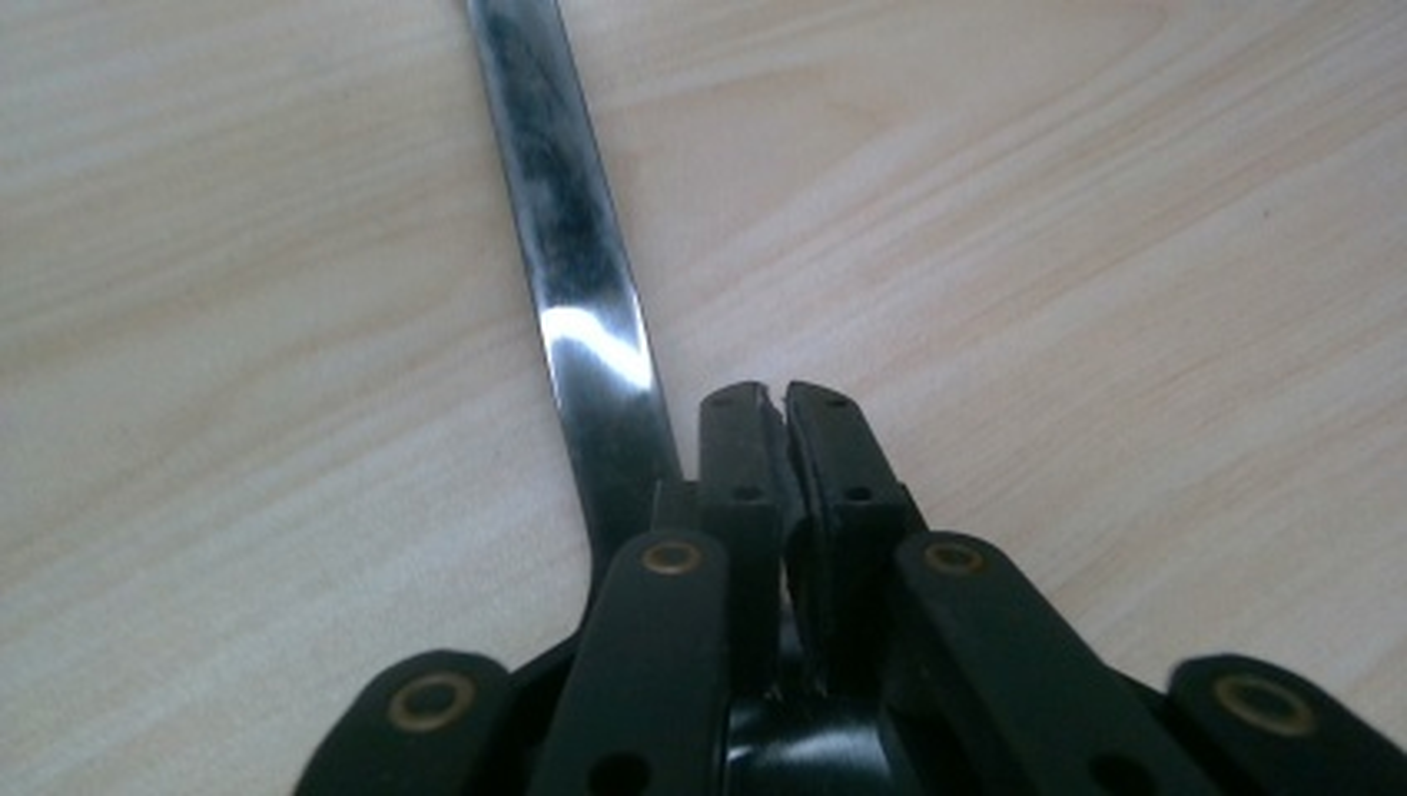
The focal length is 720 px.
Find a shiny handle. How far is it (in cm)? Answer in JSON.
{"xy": [572, 283], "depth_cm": 11.2}
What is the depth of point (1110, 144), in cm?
15.6
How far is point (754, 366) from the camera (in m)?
0.132
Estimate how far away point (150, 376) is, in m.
0.121
